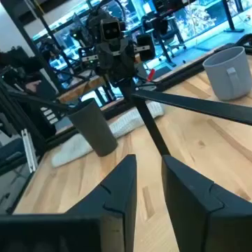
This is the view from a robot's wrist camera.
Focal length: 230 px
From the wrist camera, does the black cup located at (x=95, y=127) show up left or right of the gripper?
left
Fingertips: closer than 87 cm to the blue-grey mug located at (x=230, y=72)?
yes
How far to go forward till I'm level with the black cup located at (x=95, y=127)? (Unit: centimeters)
38.9 cm
